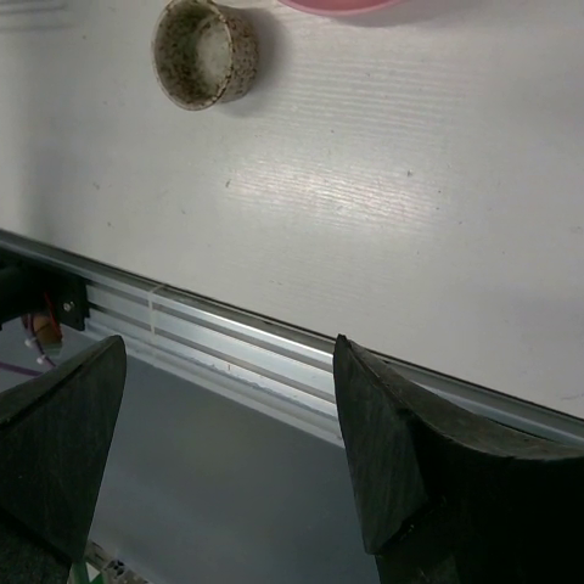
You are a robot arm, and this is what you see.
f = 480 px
| the grey-brown dish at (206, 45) left or right of hand | left |
| remaining stroke from the gripper tips to the grey-brown dish | 285 millimeters |
